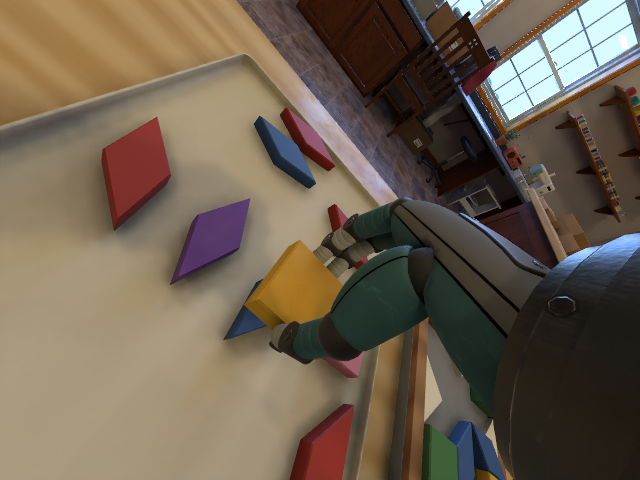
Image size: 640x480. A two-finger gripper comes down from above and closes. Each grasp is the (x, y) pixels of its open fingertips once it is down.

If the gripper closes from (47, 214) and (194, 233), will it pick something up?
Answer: No

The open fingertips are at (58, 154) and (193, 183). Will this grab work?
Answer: Yes

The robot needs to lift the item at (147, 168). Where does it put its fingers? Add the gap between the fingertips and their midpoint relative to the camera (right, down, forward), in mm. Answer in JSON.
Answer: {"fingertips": [[77, 165], [181, 175]], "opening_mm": 59, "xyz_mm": [-130, -48, 175]}

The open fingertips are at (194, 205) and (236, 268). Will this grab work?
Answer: Yes

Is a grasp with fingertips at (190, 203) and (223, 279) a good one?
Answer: Yes

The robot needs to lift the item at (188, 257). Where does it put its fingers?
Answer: [[191, 206], [232, 270]]

